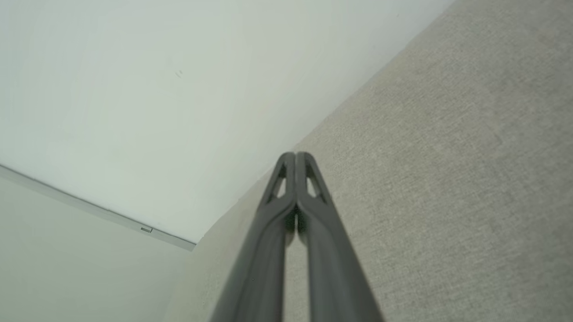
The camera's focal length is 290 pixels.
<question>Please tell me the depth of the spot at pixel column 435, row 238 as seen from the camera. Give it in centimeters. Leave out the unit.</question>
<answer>19.7</answer>
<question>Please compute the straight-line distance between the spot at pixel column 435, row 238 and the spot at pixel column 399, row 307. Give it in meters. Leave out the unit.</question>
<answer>0.053</answer>
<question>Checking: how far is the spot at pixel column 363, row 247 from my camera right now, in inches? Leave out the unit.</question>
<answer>9.7</answer>
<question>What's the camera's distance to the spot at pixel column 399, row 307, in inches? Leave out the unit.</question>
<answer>7.7</answer>
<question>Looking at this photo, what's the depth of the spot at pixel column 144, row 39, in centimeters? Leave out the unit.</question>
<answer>58.8</answer>
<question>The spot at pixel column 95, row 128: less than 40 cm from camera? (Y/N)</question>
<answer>N</answer>
